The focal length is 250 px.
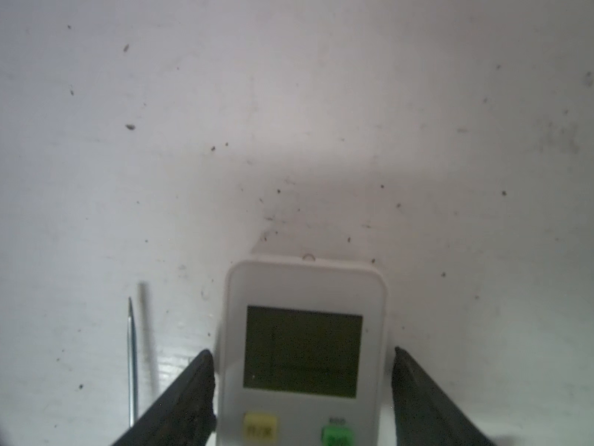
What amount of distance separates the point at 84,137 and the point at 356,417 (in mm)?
137

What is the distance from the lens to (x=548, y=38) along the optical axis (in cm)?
8.9

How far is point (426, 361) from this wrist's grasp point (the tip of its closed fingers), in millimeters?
50

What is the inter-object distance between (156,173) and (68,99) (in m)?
0.042

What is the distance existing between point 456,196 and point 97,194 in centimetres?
13.8

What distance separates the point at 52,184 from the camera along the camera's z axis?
9.8 centimetres

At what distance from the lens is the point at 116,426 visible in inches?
4.10

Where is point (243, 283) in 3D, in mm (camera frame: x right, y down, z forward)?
(-18, 19, 84)

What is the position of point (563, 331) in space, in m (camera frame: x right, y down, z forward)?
(0.105, 0.040, 0.095)

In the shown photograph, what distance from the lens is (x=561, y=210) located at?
3.62 inches

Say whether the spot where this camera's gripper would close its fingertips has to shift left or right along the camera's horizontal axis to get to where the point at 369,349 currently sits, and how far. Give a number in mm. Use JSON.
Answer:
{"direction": "right", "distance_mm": 22}

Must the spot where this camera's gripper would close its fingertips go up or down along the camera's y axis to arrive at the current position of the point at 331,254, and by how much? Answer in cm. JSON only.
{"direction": "up", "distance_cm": 3.8}

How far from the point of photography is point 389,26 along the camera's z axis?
0.091 meters

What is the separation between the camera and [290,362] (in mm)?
85

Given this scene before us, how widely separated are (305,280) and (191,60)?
86mm

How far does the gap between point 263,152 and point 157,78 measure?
0.047 meters

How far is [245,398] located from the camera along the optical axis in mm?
86

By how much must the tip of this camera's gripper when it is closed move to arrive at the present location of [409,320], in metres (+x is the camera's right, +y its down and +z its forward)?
(0.042, -0.013, 0.003)

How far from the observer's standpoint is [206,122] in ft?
0.312

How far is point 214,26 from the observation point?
0.305 feet

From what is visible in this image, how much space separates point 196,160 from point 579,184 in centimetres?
14.6

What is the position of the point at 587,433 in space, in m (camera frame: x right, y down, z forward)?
(0.116, 0.079, 0.097)
